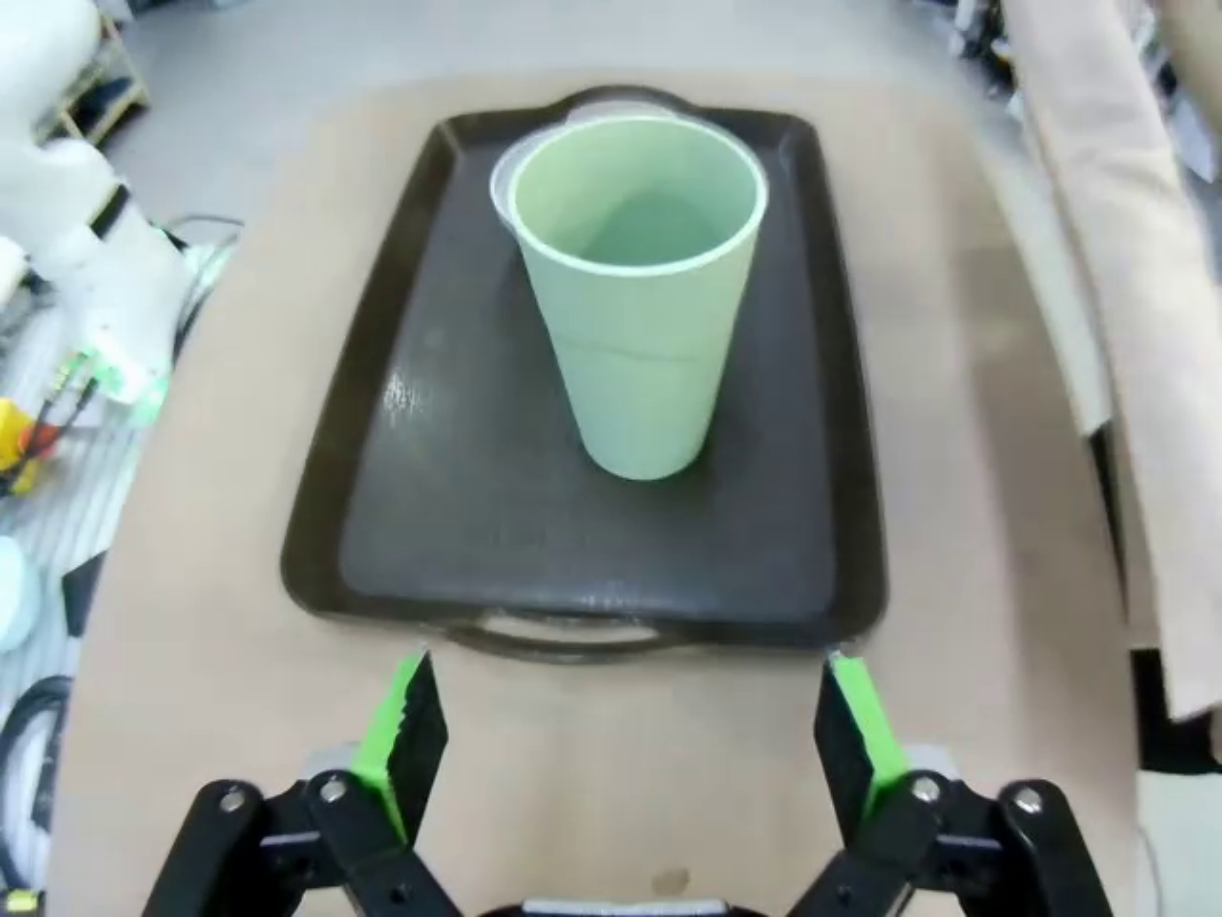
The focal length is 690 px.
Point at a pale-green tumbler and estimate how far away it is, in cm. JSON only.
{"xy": [634, 209], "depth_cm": 27.0}
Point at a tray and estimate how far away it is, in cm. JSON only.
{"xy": [455, 505], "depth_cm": 34.4}
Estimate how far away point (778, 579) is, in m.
0.32
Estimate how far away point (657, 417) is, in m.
0.28
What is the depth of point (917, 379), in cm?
36.7
